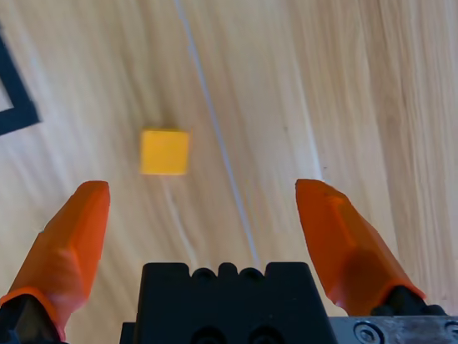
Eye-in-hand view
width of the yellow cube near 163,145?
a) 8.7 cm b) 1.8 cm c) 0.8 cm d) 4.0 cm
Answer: d
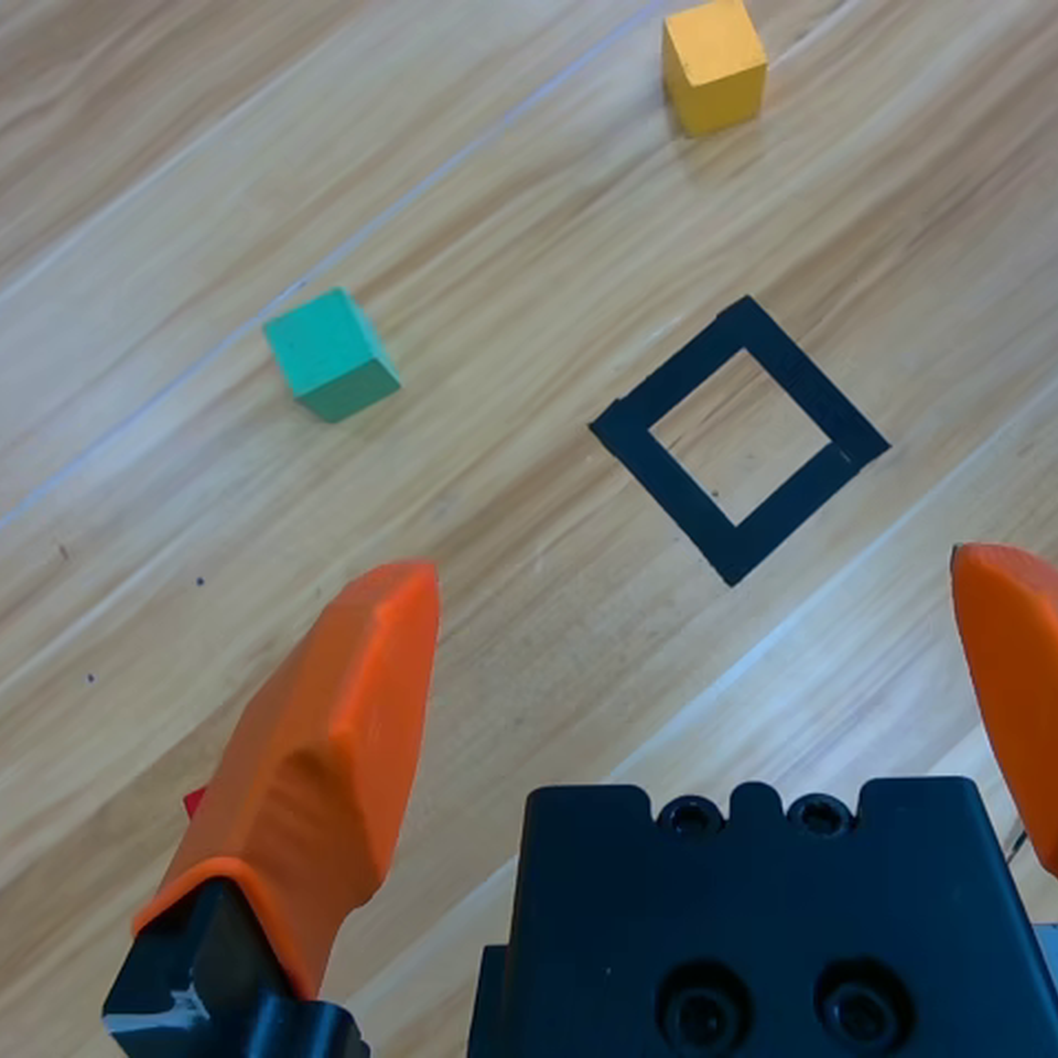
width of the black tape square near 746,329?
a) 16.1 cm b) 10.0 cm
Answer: b
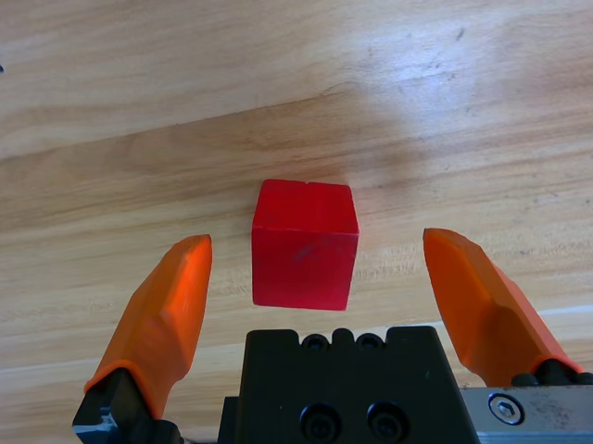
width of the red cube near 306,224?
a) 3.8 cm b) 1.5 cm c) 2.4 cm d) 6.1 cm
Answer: a
